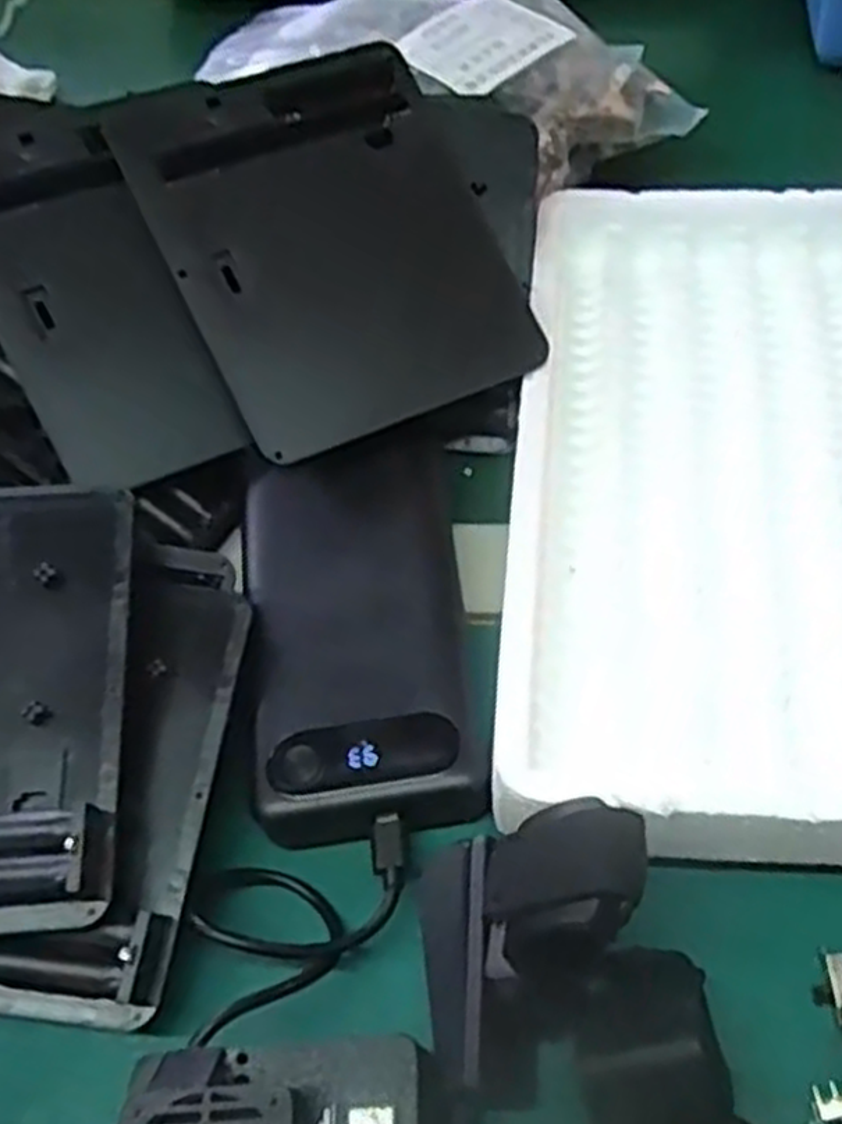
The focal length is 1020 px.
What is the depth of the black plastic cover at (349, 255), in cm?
36.1
